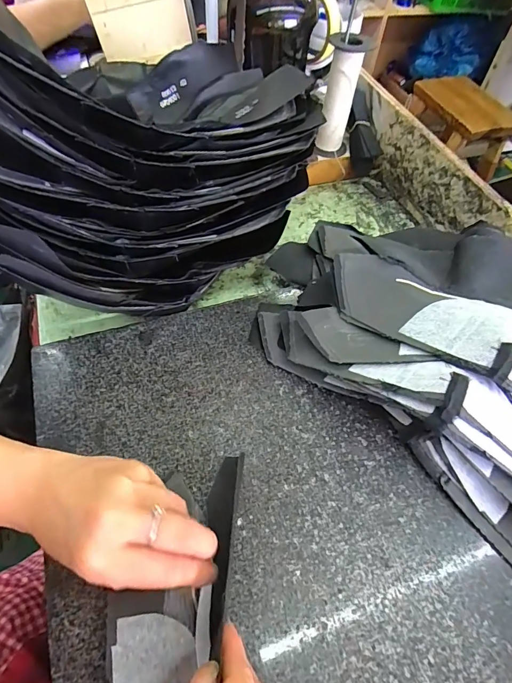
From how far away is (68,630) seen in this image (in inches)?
9.94

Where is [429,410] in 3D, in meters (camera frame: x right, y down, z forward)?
(0.134, 0.053, 0.295)

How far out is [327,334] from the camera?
1.164 ft

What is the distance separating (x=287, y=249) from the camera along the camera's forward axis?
46.6cm

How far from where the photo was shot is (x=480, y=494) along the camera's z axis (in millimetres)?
309

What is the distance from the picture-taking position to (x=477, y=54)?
6.202 ft

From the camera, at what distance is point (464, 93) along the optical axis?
146.7 centimetres

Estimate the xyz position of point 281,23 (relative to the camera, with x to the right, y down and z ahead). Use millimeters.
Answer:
(34, -429, 515)

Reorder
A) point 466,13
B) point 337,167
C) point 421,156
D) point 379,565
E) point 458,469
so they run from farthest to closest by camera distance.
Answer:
point 466,13 → point 337,167 → point 421,156 → point 458,469 → point 379,565

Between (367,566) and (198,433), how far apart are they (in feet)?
0.55

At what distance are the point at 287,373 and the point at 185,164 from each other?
0.666 ft

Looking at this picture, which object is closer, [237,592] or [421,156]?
[237,592]

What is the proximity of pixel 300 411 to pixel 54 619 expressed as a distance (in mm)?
234

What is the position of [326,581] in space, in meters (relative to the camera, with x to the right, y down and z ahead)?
(0.051, 0.174, 0.276)

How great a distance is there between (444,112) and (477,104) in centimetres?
22.8

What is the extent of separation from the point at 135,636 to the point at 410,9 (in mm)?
2330

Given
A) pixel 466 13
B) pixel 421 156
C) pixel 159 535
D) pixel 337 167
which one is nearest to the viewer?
pixel 159 535

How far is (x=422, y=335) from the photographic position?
32.5cm

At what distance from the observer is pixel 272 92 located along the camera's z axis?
35.9cm

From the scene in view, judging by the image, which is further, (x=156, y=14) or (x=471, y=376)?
(x=156, y=14)

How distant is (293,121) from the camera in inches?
13.20

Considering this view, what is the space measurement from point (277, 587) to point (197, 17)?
76.1 cm

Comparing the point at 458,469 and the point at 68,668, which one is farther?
the point at 458,469
